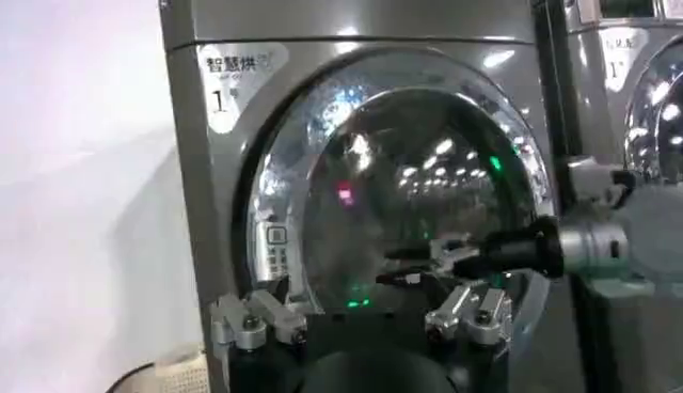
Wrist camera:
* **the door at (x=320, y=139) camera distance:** 19.9 inches
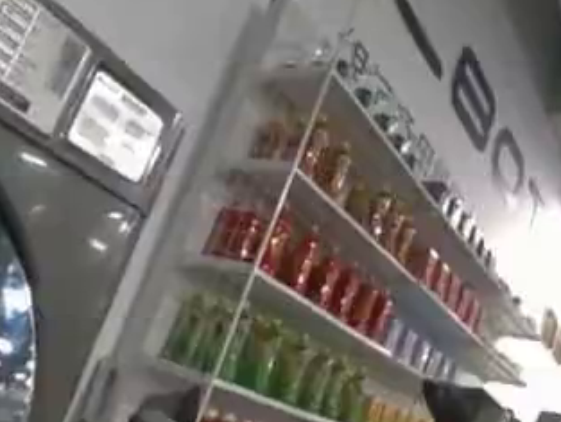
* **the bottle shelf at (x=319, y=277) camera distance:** 64.3 inches
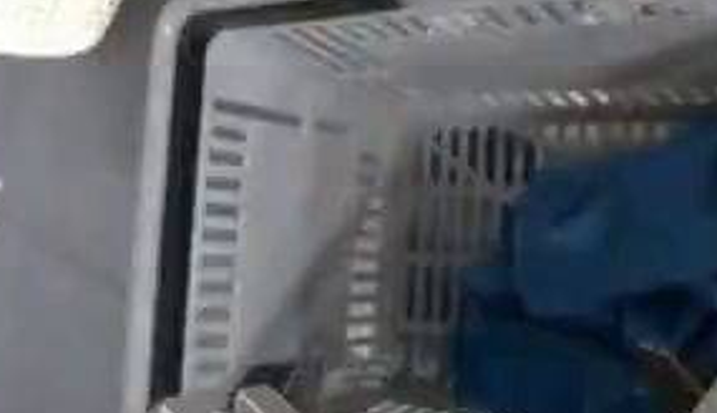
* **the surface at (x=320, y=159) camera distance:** 16.9 inches
